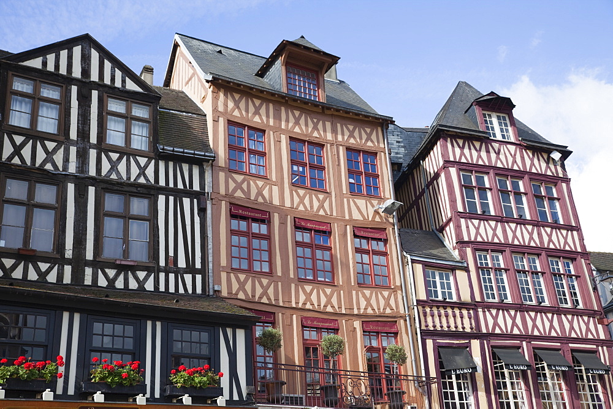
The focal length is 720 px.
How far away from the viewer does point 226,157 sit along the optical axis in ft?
52.7

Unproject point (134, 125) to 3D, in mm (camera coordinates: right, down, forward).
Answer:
(-3622, -1659, 15109)

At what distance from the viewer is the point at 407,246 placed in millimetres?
18031

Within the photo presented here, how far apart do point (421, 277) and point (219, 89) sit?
21.6 ft

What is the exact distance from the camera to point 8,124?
13727 millimetres

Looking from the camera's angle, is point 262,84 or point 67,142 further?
point 262,84

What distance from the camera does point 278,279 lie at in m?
15.6

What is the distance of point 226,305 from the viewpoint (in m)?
13.8

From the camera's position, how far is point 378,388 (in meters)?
15.5

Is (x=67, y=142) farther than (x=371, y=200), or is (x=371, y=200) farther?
(x=371, y=200)

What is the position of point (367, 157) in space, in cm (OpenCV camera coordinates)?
(156, -120, 1839)

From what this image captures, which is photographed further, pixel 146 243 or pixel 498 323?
pixel 498 323

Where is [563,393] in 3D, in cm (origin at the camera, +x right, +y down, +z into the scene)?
(614, 454, 1717)

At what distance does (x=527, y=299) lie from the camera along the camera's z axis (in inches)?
711

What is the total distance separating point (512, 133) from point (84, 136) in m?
11.8

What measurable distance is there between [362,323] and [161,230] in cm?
506

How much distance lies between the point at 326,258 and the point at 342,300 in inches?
41.7

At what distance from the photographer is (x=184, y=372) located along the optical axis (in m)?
12.2

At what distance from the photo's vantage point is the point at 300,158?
17375 millimetres

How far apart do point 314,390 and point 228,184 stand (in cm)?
478

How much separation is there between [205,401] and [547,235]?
35.7 ft
